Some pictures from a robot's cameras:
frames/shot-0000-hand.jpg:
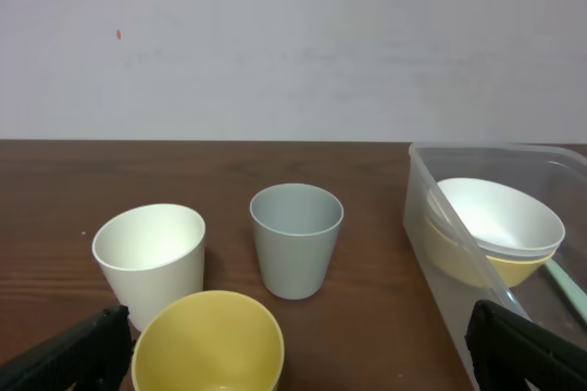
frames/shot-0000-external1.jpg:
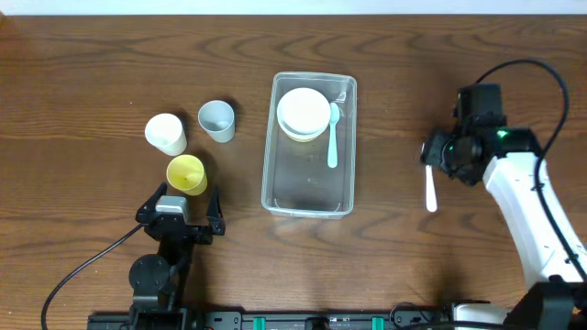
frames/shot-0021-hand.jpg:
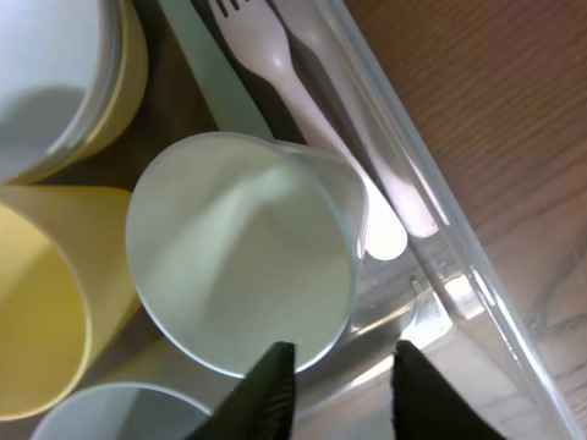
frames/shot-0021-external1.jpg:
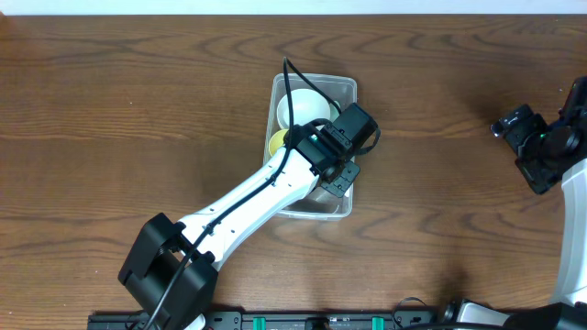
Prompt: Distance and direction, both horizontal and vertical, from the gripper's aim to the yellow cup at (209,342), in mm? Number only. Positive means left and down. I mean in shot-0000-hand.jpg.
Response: [53, 111]

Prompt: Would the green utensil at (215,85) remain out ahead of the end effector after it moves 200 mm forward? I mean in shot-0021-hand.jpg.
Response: No

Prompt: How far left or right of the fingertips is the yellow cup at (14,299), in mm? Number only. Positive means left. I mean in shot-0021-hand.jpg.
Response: 134

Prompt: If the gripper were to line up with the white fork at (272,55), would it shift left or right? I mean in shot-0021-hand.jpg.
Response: left

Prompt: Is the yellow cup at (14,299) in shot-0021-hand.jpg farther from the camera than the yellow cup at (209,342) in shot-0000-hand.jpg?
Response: No

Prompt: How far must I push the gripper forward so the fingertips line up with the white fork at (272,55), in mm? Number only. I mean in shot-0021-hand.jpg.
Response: 137

